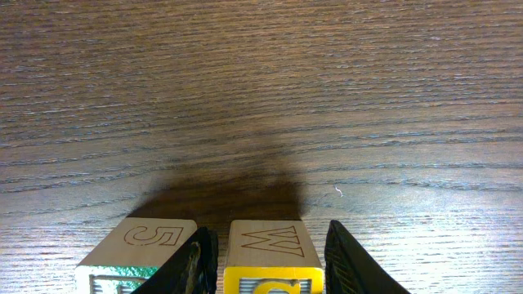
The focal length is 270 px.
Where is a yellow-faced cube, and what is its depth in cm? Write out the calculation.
Position in the image: (273, 262)
Edge pixels: (227, 257), (317, 257)
Span in pixels = 317 - 227 = 90 px
True span ≈ 2.8 cm
Depth = focal length × true span / span in pixels = 270 × 2.8 / 90 = 8.4 cm
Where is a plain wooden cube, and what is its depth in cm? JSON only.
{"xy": [144, 240], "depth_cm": 9.3}
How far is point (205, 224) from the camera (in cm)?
10.9
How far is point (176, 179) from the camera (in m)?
0.105
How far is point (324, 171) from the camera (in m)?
0.106
